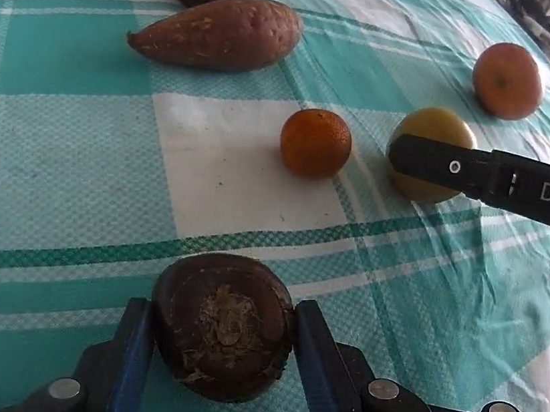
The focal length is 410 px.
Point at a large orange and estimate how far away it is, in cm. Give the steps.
Pixel: (317, 137)
Edge pixels: (279, 143), (351, 143)
Span in pixels = 351 - 279 = 72 px
True span ≈ 3.2 cm
Distance from the camera = focal length · true span / span in pixels = 410 · 3.2 / 72 = 18.2 cm
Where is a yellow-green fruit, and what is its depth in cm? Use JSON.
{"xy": [432, 122], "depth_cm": 17.9}
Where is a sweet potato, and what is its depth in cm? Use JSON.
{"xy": [234, 35], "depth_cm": 18.9}
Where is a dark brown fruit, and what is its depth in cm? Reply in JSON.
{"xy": [224, 312], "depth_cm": 11.2}
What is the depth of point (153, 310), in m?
0.112
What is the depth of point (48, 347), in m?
0.119
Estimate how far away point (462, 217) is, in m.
0.210
